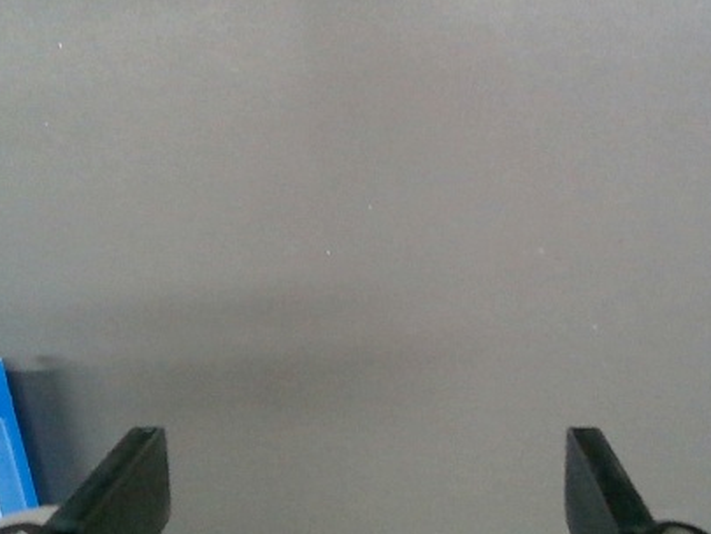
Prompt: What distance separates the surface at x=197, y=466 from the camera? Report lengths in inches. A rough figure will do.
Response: 27 in

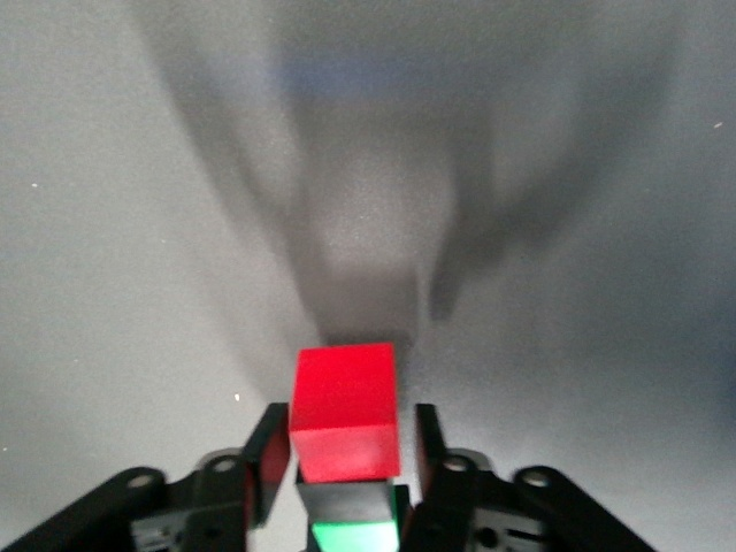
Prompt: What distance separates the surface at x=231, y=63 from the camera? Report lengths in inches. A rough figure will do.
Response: 5 in

